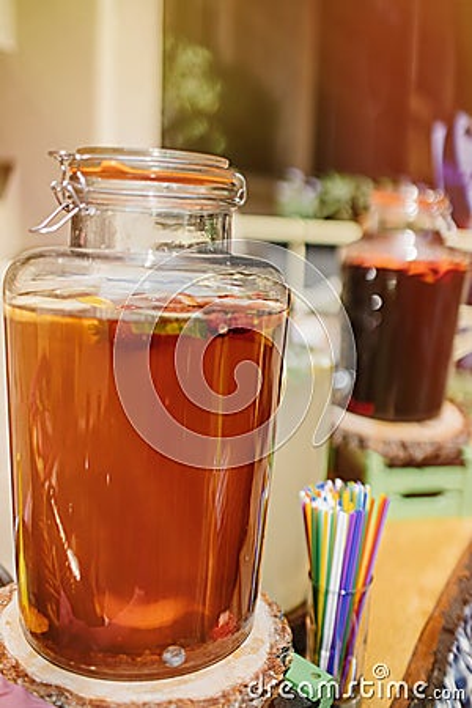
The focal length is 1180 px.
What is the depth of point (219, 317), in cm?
88.2
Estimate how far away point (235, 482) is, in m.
0.924
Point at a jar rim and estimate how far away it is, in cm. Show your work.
Location: (151, 173)
Opposite edges: (49, 153), (244, 183)
Size in pixels = sqrt((244 - 49)^2 + (183 - 153)^2) = 197 px
True size ≈ 15.1 cm
Depth = focal length * true size / size in pixels = 1180 * 15.1 / 197 = 90.4 cm
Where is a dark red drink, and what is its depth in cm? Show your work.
Location: (401, 332)
Opposite edges: (398, 419), (405, 263)
Size in pixels = sqrt((405 - 398)^2 + (419 - 263)^2) = 156 px
True size ≈ 21.9 cm
Depth = focal length * true size / size in pixels = 1180 * 21.9 / 156 = 165.7 cm
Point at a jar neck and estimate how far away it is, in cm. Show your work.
Location: (150, 230)
Opposite edges: (71, 228), (230, 230)
Size in pixels = sqrt((230 - 71)^2 + (230 - 228)^2) = 159 px
True size ≈ 12.6 cm
Depth = focal length * true size / size in pixels = 1180 * 12.6 / 159 = 93.5 cm
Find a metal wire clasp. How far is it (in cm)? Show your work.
Location: (62, 197)
Opposite edges: (54, 232), (70, 153)
Size in pixels = sqrt((70 - 54)^2 + (232 - 153)^2) = 81 px
True size ≈ 6.3 cm
Depth = focal length * true size / size in pixels = 1180 * 6.3 / 81 = 91.8 cm
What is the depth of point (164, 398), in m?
0.870
